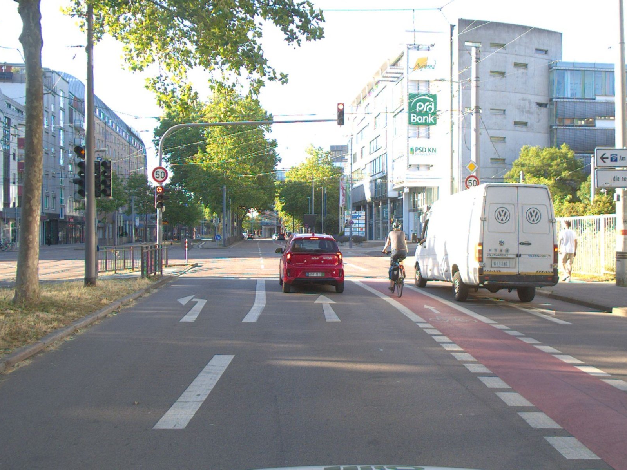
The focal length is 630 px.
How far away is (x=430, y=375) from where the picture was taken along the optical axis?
687 cm

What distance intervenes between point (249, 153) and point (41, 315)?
219ft

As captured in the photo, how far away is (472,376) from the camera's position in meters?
6.81

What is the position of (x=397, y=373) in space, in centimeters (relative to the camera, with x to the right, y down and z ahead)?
(93, 146, 698)

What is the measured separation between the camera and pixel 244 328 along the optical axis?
10234mm

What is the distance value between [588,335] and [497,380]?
4.20 meters

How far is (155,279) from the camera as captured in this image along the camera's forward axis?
19.1 meters

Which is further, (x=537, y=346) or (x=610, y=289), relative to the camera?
(x=610, y=289)

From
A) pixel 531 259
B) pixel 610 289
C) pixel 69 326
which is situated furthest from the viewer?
pixel 610 289

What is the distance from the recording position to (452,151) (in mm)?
75214

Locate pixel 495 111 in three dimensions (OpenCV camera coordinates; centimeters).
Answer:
(2161, -1403, 7446)

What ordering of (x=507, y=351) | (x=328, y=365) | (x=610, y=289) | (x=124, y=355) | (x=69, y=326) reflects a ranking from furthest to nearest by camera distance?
(x=610, y=289) > (x=69, y=326) > (x=507, y=351) > (x=124, y=355) > (x=328, y=365)

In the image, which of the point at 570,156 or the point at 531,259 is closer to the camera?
the point at 531,259

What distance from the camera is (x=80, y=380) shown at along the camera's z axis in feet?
21.8

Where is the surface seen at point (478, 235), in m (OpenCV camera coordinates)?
(3.60, 0.01, 13.64)

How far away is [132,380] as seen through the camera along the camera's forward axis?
6674mm

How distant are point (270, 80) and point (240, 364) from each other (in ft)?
25.5

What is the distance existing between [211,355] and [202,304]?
5.88 m

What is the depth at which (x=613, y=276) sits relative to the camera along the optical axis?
19540mm

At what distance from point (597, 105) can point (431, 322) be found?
75.0 metres

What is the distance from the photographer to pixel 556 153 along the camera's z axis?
6900 centimetres

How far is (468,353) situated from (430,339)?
112 centimetres

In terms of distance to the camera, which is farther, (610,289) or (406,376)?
(610,289)
